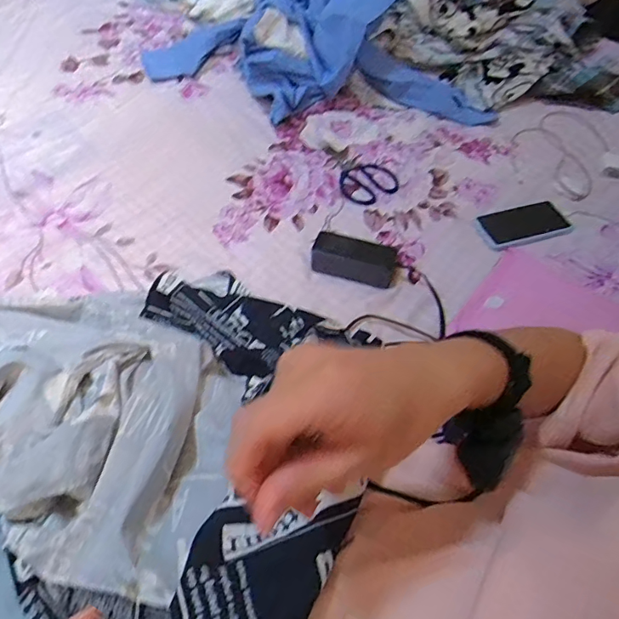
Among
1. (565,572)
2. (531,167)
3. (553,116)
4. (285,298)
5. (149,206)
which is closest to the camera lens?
(565,572)

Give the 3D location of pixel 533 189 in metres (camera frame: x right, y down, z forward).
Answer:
(0.425, -0.228, 0.910)

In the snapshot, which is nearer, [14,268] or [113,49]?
[14,268]

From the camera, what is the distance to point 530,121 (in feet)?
3.389

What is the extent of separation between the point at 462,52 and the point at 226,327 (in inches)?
34.65

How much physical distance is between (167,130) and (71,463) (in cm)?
72.0

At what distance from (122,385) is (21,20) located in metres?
1.162

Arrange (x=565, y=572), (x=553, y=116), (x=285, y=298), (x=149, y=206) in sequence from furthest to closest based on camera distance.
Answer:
(x=553, y=116)
(x=149, y=206)
(x=285, y=298)
(x=565, y=572)

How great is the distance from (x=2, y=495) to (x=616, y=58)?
148.0 cm

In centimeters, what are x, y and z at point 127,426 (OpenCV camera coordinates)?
(-17.7, 11.3, 46.5)

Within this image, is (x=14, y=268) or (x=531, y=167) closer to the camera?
(x=14, y=268)

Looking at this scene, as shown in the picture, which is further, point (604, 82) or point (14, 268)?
point (604, 82)

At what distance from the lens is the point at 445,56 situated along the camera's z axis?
3.589 feet

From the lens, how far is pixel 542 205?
2.886ft

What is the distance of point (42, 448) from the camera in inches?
17.41

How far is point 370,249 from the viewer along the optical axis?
76.6 centimetres

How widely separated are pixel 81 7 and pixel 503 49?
1.063m

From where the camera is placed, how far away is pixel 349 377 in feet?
0.693

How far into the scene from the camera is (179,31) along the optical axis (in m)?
1.161

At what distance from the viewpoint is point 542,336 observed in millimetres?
418

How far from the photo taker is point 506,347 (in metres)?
0.340

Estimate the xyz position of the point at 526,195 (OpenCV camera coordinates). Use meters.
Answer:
(0.409, -0.215, 0.902)

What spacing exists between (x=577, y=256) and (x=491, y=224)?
14.8 cm
